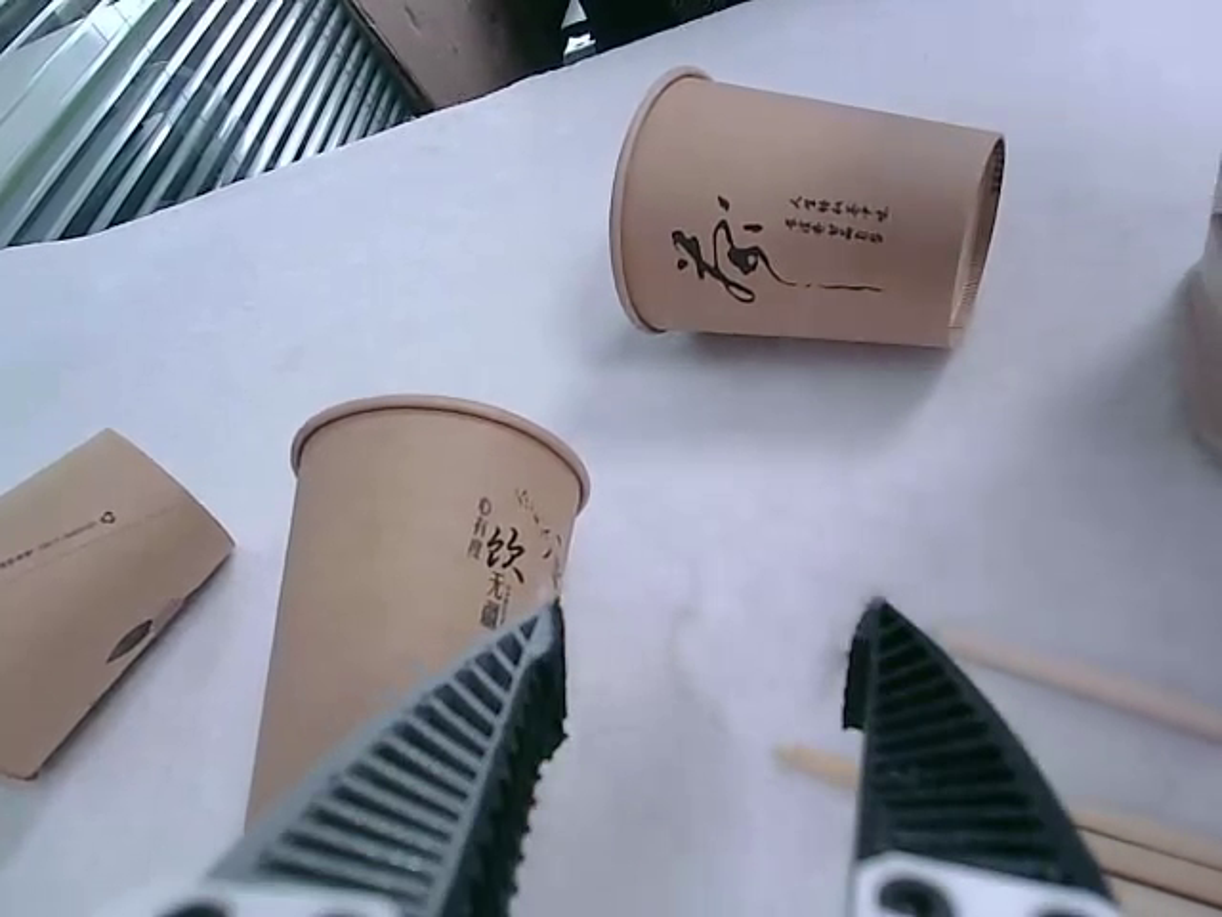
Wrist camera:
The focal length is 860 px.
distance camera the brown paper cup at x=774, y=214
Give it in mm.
216 mm.

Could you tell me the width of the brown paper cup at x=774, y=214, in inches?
2.4 in.

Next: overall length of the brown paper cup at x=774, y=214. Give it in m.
0.101 m.

